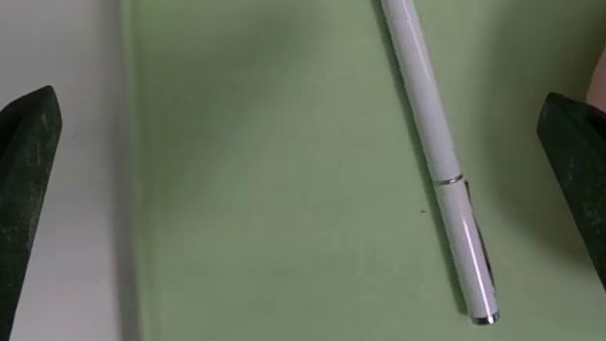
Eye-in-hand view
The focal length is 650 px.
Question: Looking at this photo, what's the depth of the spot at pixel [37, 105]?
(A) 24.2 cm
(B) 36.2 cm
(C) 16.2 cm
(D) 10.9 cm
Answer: D

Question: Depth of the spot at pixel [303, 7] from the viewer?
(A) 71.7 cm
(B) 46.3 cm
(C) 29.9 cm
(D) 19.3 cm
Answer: D

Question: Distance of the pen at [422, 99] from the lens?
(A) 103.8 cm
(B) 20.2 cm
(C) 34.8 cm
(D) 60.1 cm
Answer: B

